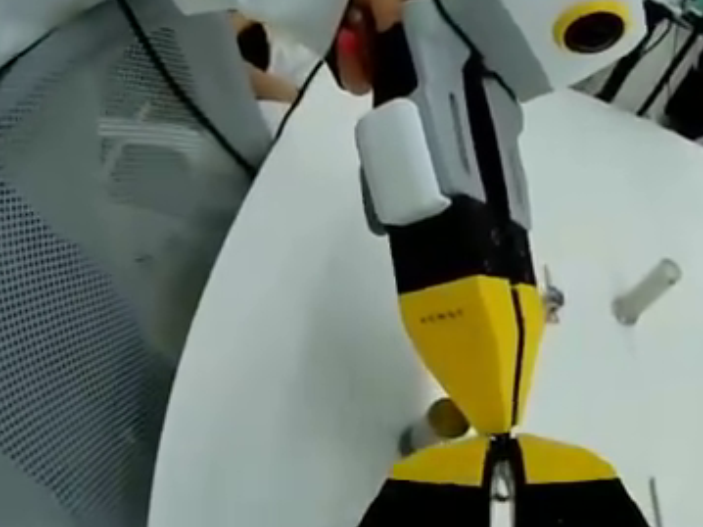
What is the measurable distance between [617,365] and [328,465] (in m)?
0.21

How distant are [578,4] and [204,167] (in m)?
0.28

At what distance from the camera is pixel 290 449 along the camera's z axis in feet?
0.69

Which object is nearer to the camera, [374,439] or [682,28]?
[374,439]

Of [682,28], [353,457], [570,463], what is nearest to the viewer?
[570,463]

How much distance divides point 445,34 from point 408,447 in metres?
0.20

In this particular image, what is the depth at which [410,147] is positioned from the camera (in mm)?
101

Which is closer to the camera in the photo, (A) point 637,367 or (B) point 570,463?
(B) point 570,463

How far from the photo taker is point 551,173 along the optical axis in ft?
1.22

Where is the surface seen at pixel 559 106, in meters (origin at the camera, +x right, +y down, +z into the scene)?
(0.255, -0.205, 0.457)

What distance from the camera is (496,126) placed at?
5.50 inches

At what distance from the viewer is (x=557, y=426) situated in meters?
0.22

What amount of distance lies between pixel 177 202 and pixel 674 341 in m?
0.41

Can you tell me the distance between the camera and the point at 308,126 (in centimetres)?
36.9

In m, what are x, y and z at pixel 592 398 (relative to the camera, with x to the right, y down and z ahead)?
(0.155, 0.093, 0.233)

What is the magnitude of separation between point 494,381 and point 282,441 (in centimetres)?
15.0

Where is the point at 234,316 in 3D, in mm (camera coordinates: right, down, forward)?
(-75, 32, 253)

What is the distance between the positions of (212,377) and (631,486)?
26.7cm

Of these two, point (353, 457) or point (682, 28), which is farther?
point (682, 28)

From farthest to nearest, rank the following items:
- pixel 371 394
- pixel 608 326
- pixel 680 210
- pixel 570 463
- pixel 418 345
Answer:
pixel 680 210, pixel 608 326, pixel 371 394, pixel 418 345, pixel 570 463

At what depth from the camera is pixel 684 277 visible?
30.7 centimetres

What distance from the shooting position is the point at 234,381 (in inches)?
9.04

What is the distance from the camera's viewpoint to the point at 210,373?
0.23 meters
